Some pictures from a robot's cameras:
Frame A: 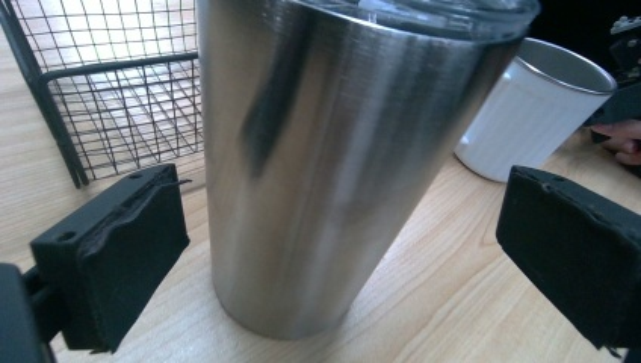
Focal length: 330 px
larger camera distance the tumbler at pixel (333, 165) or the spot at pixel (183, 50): the spot at pixel (183, 50)
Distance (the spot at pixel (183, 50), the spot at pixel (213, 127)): 29.9 cm
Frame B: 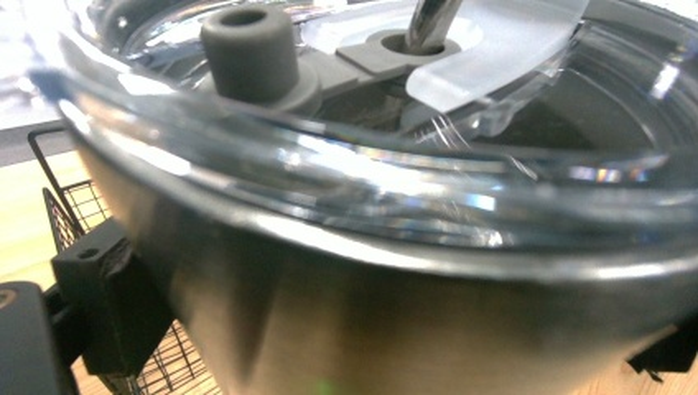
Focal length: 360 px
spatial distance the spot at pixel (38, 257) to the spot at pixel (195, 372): 17.8 cm
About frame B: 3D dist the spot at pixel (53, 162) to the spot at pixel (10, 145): 140.3 cm
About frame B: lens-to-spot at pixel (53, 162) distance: 38.7 cm
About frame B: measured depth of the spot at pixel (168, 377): 22.6 cm
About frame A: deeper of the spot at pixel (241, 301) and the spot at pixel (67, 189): the spot at pixel (67, 189)
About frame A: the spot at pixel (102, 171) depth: 22.0 cm
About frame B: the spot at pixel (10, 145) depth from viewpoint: 137.2 cm
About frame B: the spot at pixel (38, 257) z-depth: 29.2 cm
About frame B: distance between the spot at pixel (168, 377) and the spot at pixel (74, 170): 27.7 cm
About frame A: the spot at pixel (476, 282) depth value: 22.1 cm
